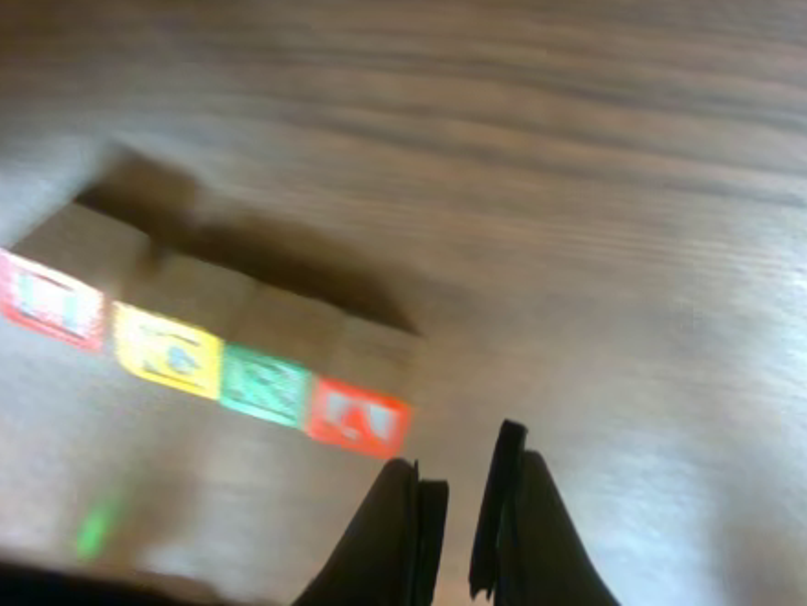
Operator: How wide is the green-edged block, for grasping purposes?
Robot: About 1.1in.
